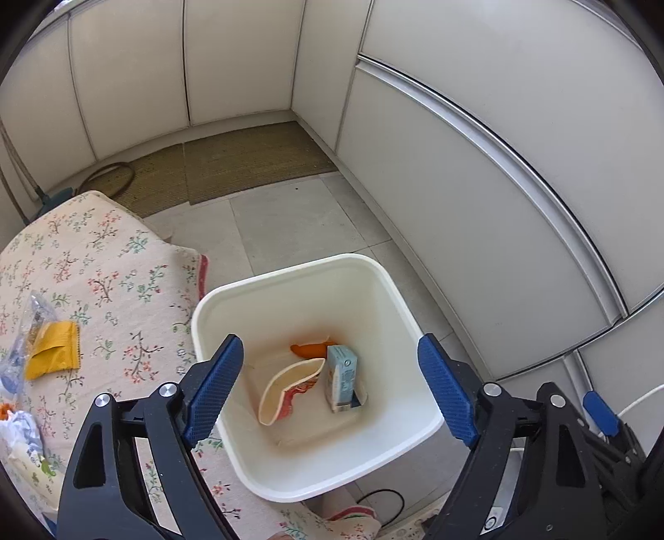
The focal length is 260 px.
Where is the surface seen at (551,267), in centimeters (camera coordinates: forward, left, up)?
(26.9, -31.8, 0.6)

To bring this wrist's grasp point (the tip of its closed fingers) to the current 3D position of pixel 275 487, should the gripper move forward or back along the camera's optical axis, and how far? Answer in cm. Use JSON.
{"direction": "forward", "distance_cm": 3.8}

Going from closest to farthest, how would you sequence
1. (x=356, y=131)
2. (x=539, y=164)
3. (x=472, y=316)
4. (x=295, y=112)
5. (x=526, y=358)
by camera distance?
1. (x=539, y=164)
2. (x=526, y=358)
3. (x=472, y=316)
4. (x=356, y=131)
5. (x=295, y=112)

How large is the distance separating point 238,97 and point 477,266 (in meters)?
0.926

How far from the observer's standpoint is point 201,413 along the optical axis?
64 mm

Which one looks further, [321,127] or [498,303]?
[321,127]

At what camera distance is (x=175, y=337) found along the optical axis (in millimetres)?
217

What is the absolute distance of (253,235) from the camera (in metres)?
0.621

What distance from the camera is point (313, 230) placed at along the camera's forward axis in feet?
2.166

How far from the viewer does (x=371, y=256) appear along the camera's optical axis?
645mm

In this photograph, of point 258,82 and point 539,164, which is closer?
point 539,164

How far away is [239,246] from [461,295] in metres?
0.515

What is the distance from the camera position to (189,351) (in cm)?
21.7

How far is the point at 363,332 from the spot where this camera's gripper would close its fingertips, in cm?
24.7

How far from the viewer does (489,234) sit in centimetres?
36.1

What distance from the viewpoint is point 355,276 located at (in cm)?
31.4

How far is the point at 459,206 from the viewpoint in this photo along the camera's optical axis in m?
0.401

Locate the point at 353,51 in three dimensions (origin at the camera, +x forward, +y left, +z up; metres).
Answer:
(0.454, -0.053, 0.539)

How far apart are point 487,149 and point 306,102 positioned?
0.686 meters

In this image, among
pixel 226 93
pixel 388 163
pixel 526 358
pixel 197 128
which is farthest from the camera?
pixel 197 128

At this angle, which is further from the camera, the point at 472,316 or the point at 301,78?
the point at 301,78

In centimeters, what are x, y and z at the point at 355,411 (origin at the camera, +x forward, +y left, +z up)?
(41.5, -4.3, -25.3)

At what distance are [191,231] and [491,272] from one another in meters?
0.686

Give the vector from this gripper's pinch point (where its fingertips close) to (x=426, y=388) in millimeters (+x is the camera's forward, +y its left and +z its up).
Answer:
(121, -107, -96)

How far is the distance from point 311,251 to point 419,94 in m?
0.434

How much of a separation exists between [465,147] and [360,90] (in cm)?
32.2

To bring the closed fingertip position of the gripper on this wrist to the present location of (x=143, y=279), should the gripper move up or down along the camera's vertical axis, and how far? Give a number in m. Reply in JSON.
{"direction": "up", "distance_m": 0.026}
